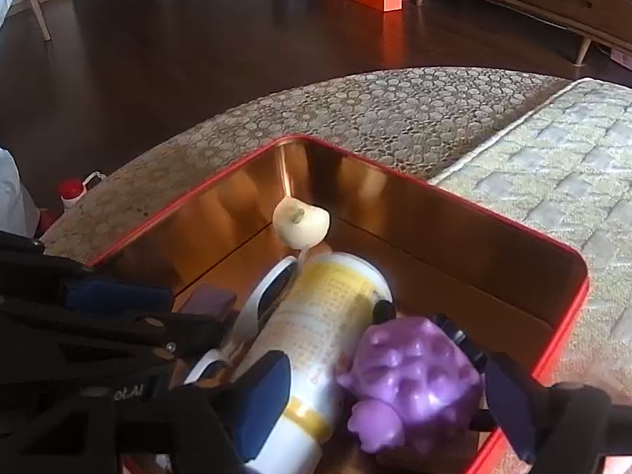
Query: If this photo were printed on thin paper and viewed from the front, which side would the purple spiky toy be on, right or left?
Result: Right
Query: If the two vertical halves of the frame changed places, would the purple spiky toy be found to the right of the centre line?
Result: No
Query: Someone sharing the camera's viewpoint is told to glance toward the red-rimmed tin tray at pixel x=513, y=287. With 12 o'clock straight ahead, should they glance nearer 9 o'clock or 3 o'clock?
Result: 3 o'clock
